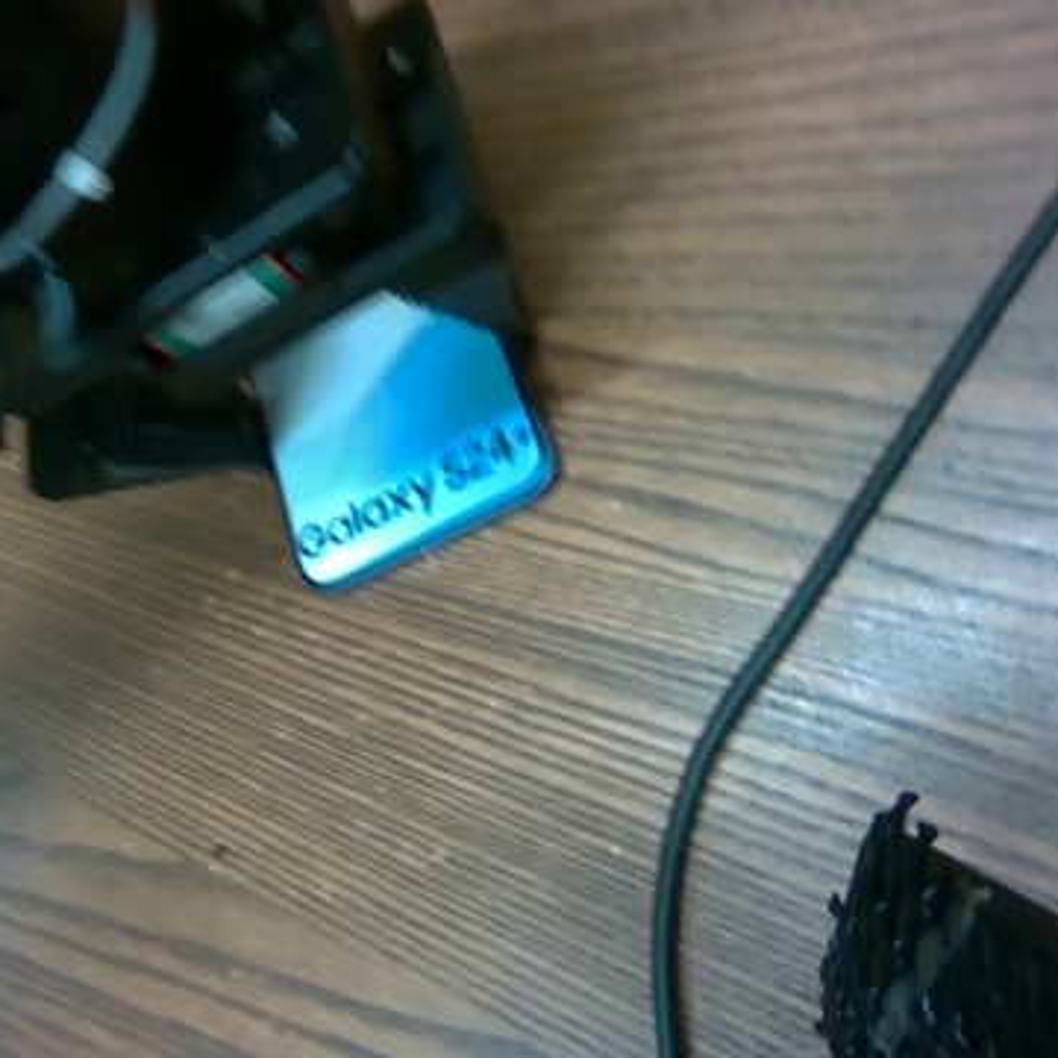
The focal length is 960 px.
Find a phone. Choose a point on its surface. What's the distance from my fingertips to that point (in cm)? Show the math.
Where the fingertips would meet: pixel (385, 874), depth ≈ 9.5 cm
Phone: pixel (407, 430), depth ≈ 24.4 cm
Forward = object depth - fingertip depth = 24.4 - 9.5 = 14.9 cm
Right of the fingertips ≈ 0.5 cm
Down from the fingertips ≈ -5.9 cm
Total distance = sqrt(forward^2 + right^2 + down^2) = sqrt(14.9^2 + 0.5^2 + (-5.9)^2) = 16.0 cm
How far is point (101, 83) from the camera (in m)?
0.141
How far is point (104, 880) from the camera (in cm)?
27.9
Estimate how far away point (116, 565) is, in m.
0.301
